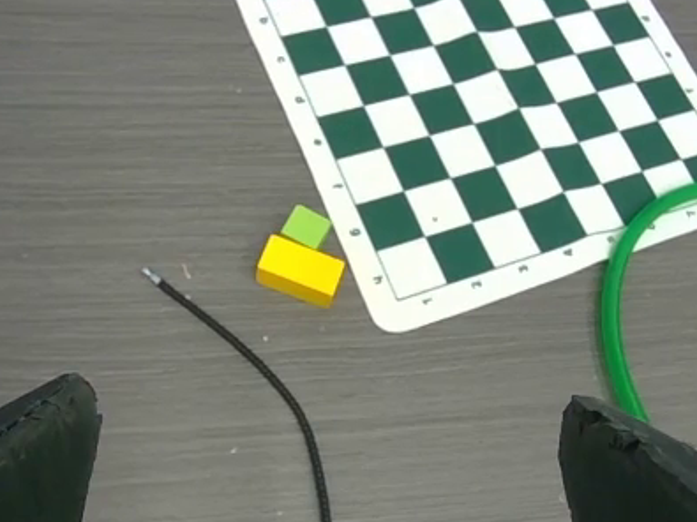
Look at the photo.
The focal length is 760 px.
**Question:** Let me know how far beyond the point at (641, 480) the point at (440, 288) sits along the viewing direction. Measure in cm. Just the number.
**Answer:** 41.1

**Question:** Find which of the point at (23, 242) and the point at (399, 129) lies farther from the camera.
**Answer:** point at (399, 129)

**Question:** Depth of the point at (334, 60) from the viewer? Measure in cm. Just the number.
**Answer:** 57.5

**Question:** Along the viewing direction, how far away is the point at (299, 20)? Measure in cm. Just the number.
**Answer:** 58.5

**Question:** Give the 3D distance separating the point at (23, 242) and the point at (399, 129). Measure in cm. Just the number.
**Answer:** 26.7

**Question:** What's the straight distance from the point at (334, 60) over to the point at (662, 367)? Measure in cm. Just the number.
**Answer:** 32.0

